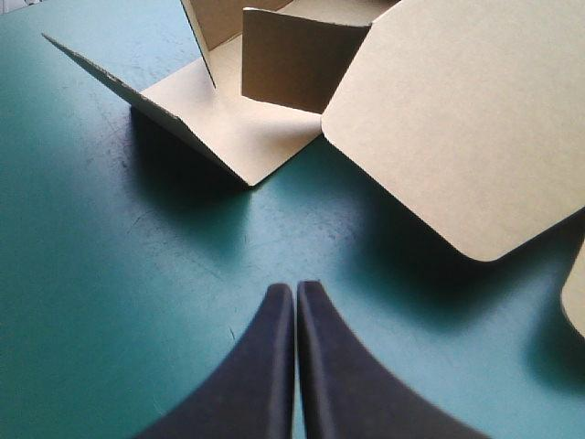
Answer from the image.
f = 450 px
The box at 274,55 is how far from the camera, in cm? 34.2 centimeters
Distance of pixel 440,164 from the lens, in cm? 25.0 centimeters
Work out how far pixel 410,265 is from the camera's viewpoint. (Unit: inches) 11.4 inches
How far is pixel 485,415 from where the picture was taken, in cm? 23.0 centimeters
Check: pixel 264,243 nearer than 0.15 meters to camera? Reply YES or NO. NO
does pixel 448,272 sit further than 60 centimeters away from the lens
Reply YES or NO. NO
